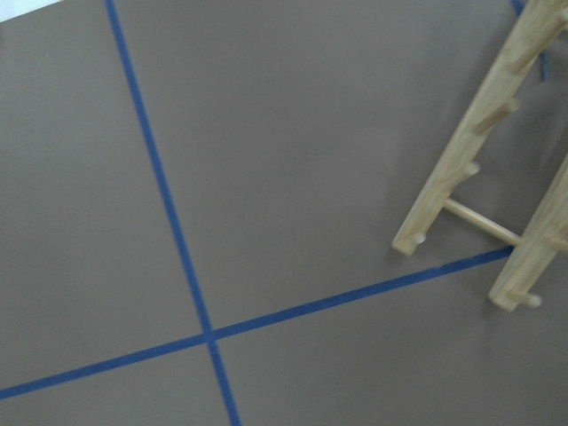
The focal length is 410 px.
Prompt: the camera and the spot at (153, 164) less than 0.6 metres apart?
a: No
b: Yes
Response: b

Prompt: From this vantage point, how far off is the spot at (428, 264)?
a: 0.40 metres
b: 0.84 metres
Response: a

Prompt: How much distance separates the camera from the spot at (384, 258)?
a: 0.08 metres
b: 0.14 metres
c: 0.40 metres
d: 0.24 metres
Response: c

